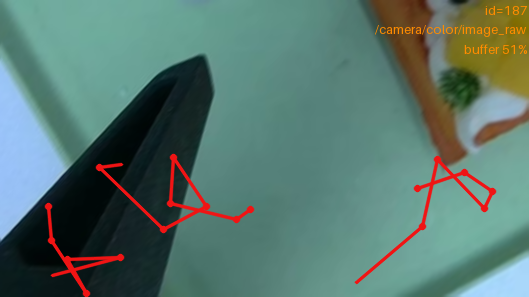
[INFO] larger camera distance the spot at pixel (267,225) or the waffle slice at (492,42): spot at pixel (267,225)
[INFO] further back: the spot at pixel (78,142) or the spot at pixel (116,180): spot at pixel (78,142)
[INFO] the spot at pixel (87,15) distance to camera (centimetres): 26.4
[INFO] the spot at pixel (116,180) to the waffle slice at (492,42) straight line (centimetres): 14.5
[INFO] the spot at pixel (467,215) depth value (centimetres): 26.4
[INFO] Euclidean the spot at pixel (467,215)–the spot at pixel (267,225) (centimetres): 8.5
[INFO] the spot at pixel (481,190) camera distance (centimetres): 26.1
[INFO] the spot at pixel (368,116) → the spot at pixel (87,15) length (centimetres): 11.8
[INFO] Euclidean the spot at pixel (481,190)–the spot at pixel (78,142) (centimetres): 16.7
